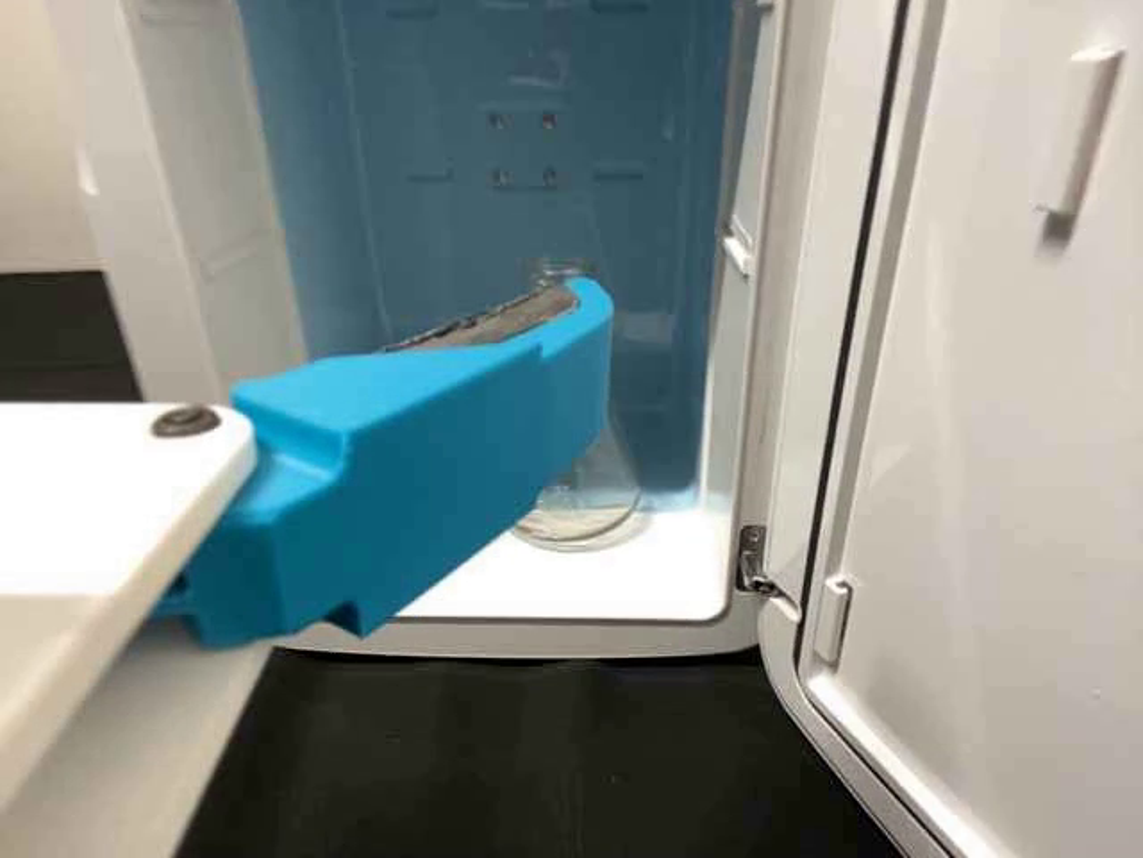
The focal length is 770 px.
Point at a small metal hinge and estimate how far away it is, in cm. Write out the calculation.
Position in the image: (752, 537)
Edge pixels: (757, 526), (757, 592)
Apparent size = 592 - 526 = 66 px
True size ≈ 2.9 cm
Distance = focal length · true size / apparent size = 770 · 2.9 / 66 = 33.8 cm
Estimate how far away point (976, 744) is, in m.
0.250
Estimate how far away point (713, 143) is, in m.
0.376
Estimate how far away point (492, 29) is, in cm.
36.2
